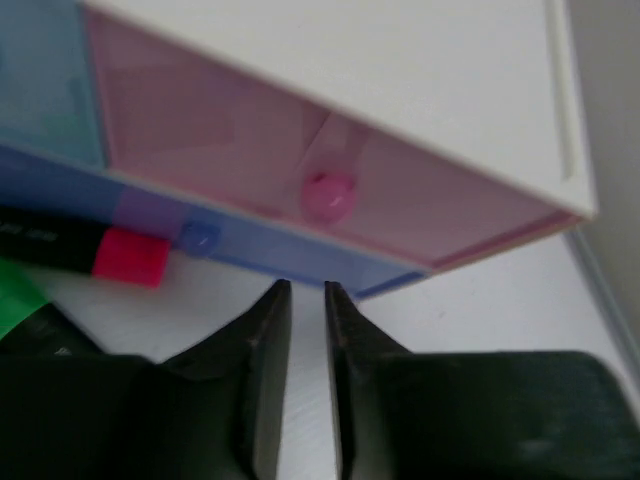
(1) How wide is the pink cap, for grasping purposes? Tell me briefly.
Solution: Probably around 1.3 in.
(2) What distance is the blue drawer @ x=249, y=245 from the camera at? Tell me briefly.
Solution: About 8.2 in.
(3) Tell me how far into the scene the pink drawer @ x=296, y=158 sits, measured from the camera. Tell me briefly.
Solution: Approximately 5.0 in.
